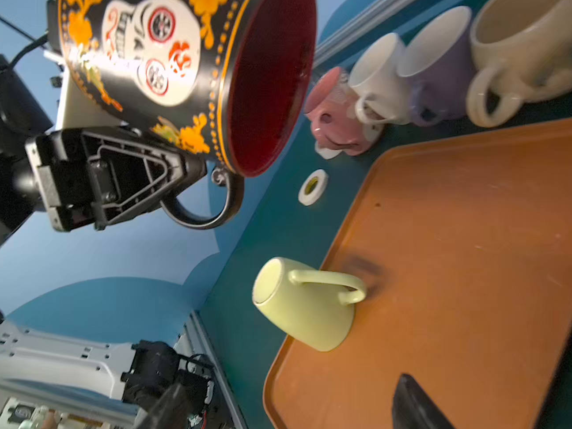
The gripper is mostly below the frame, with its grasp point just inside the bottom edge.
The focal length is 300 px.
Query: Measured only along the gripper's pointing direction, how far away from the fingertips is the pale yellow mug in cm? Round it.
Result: 20
